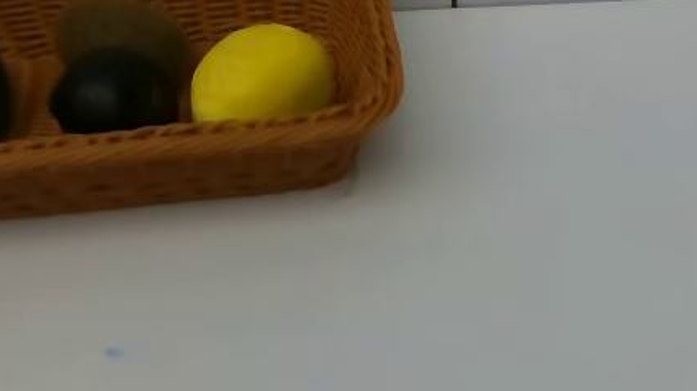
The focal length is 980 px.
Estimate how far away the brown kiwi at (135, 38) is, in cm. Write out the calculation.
Real size ≈ 8.4 cm
Edge pixels: (57, 22), (190, 50)
Apparent size = √((190 − 57)² + (50 − 22)²) = 136 px
Distance = focal length × real size ÷ apparent size = 980 × 8.4 ÷ 136 = 60.5 cm
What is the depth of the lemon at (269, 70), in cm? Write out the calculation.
Real size ≈ 7.5 cm
Edge pixels: (194, 78), (332, 64)
Apparent size = √((332 − 194)² + (78 − 64)²) = 139 px
Distance = focal length × real size ÷ apparent size = 980 × 7.5 ÷ 139 = 52.9 cm
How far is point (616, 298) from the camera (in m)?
0.496
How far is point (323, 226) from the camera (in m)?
0.541
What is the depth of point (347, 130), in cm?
49.2
